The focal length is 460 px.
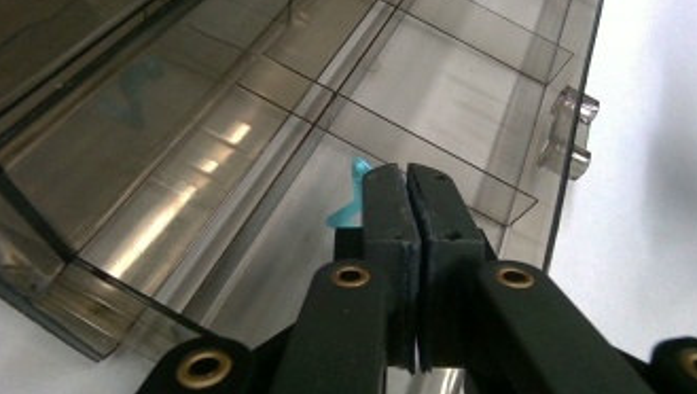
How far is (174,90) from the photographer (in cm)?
13.9

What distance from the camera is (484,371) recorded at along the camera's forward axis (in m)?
0.069

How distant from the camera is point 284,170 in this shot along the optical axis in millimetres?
138

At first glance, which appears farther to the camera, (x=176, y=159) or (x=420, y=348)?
(x=176, y=159)

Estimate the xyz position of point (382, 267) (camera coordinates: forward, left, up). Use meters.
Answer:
(0.076, -0.006, -0.012)

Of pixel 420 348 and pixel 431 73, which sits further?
pixel 431 73

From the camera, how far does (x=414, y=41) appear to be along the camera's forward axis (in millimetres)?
175

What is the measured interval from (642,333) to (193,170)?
0.139 meters

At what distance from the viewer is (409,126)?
0.506 feet

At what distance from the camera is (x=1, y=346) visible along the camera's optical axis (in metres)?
0.104

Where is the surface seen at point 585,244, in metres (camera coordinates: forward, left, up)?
(0.145, -0.076, -0.015)

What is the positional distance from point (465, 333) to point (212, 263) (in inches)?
2.79

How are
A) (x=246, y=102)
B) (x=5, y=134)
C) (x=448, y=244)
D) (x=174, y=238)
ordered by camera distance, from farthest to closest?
(x=246, y=102)
(x=174, y=238)
(x=448, y=244)
(x=5, y=134)

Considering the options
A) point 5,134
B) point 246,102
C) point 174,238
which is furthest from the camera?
point 246,102

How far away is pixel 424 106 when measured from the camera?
0.524 feet

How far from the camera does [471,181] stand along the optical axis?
0.486 feet

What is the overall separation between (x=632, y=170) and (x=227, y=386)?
0.542ft

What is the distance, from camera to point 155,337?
4.25 inches

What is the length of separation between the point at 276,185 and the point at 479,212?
0.206 ft

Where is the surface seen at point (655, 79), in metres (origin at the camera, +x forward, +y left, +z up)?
(0.193, -0.134, 0.051)

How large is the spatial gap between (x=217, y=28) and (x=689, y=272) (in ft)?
0.580

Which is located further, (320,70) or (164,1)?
(320,70)

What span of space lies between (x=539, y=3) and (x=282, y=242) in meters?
0.165
